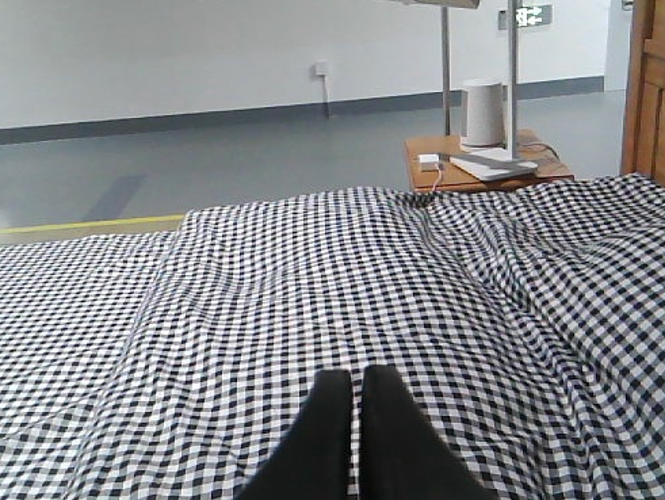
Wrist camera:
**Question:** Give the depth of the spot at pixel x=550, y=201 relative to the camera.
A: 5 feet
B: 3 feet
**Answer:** A

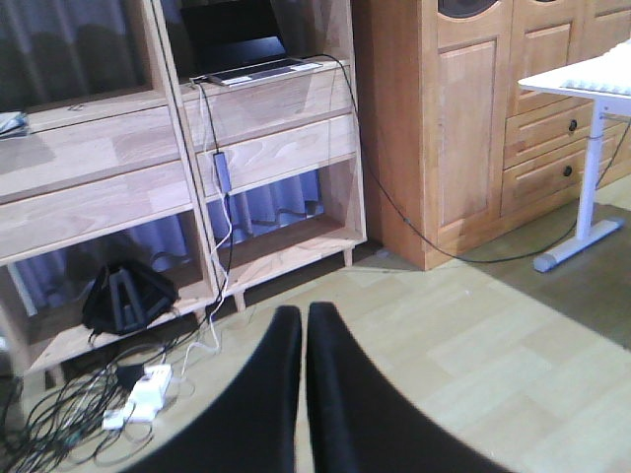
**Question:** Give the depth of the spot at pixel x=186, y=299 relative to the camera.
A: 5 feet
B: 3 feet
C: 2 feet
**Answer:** A

